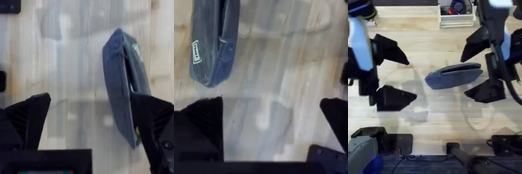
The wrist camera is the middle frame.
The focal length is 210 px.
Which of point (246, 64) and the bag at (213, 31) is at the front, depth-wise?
the bag at (213, 31)
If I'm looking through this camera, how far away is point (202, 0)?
33.2 centimetres
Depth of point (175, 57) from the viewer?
38.4 centimetres
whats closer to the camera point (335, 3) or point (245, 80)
point (245, 80)
